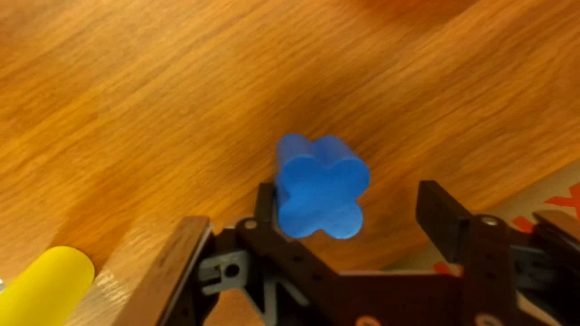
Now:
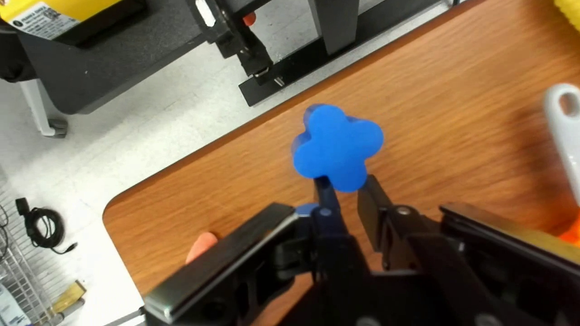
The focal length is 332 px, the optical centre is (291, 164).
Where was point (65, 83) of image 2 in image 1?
out of view
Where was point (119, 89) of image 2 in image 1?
out of view
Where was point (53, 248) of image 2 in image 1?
out of view
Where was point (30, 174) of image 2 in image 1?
out of view
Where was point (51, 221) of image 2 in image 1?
out of view
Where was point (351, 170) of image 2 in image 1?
moved
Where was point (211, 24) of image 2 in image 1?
out of view
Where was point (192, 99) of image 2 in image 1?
out of view
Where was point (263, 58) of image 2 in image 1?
out of view
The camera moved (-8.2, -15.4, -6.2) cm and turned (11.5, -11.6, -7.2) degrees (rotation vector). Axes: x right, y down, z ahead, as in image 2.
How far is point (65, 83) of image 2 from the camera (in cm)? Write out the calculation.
Match in image 1: out of view, so can't triangulate
Depth by eye ≈ 27.3 cm
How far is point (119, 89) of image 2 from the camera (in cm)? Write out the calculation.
Match in image 1: out of view, so can't triangulate
Depth by eye ≈ 27.1 cm
